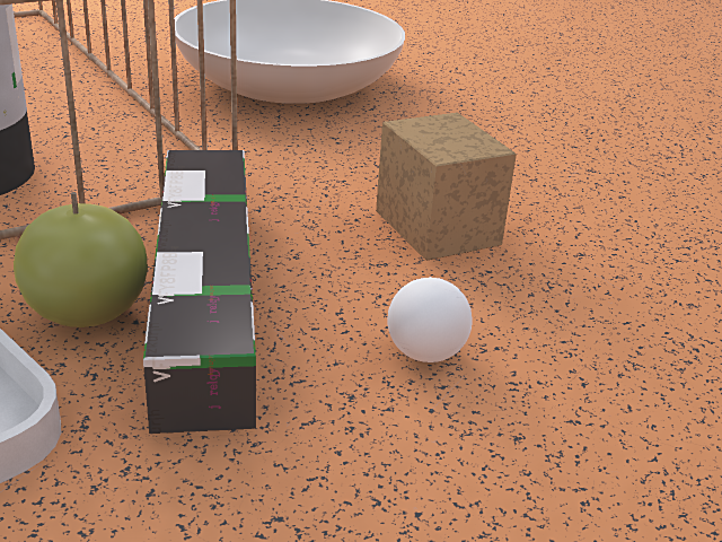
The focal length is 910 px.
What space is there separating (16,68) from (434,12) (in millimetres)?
525

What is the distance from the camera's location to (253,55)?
776mm

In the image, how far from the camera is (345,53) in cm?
77.8

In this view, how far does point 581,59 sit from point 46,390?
24.99 inches

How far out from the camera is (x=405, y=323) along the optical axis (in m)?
0.412

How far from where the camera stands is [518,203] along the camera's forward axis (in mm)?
582

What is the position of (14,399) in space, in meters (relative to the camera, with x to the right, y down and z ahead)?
(-0.147, 0.054, 0.389)

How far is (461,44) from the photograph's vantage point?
0.866 m

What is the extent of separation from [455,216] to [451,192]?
0.016m

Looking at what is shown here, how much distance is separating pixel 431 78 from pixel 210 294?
1.429ft

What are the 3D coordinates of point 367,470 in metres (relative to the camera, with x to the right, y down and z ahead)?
(0.003, 0.081, 0.368)

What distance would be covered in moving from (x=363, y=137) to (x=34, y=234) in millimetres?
299

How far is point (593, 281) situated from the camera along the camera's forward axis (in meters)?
0.505

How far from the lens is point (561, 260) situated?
52.3 centimetres

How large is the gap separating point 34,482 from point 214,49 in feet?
1.587

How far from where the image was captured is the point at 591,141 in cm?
67.9

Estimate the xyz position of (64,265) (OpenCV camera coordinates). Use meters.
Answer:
(-0.131, -0.002, 0.406)

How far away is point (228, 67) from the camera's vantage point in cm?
65.1
